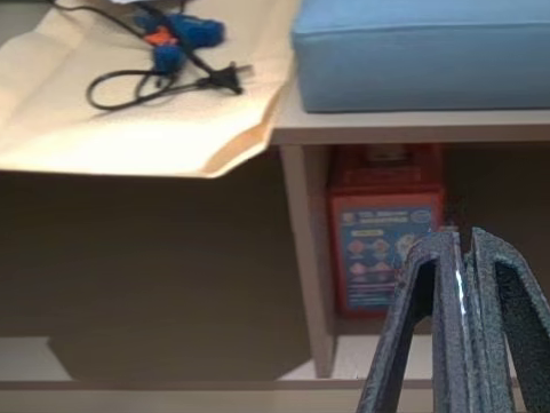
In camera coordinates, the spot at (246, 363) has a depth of 94.0 centimetres.
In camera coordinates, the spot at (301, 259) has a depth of 78.5 centimetres.
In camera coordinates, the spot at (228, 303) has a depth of 102.2 centimetres.
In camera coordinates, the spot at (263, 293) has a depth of 102.6 centimetres.
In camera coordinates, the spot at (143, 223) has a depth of 117.5 centimetres.
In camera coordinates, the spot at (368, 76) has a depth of 67.6 centimetres.
